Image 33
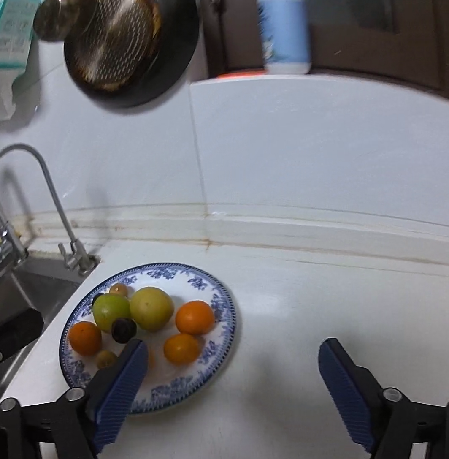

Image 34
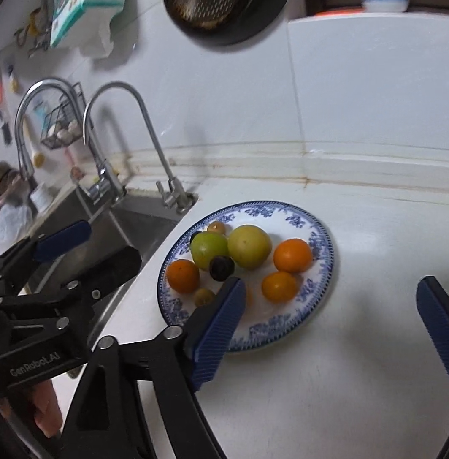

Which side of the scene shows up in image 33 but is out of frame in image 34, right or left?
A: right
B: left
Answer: A
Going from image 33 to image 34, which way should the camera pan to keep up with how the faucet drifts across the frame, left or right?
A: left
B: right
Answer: B
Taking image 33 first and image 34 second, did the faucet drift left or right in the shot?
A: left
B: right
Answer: B
